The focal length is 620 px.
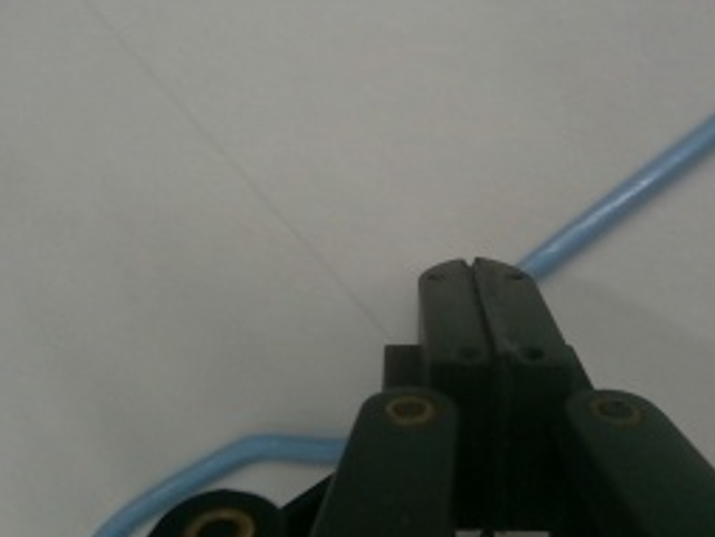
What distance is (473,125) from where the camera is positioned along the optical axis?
0.12 meters

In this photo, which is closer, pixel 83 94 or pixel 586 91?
pixel 586 91

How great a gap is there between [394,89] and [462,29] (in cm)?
1.9

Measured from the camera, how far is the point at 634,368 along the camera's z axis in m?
0.10

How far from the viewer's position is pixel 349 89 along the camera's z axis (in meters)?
0.13

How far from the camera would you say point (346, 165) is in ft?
0.42

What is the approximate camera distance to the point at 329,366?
4.68 inches

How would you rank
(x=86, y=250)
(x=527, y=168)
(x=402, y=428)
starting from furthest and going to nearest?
(x=86, y=250) → (x=527, y=168) → (x=402, y=428)

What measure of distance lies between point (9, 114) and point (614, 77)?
5.72 inches

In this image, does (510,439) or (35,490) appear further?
(35,490)

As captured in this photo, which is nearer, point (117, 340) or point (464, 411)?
point (464, 411)

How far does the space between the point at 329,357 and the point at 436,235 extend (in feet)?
0.10

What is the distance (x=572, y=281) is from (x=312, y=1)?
3.46 inches

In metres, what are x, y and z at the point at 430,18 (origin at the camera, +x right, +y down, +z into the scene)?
(0.016, -0.054, 0.133)

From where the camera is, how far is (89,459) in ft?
0.43

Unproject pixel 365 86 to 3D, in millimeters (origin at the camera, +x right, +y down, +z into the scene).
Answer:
(2, -39, 133)

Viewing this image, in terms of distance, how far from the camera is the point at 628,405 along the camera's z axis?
0.07 meters

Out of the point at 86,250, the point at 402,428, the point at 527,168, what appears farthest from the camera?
the point at 86,250

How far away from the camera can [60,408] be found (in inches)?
5.34

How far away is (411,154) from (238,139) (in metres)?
0.04

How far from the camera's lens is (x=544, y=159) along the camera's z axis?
11.6cm

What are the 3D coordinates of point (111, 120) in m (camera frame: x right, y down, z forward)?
(-0.058, -0.035, 0.153)
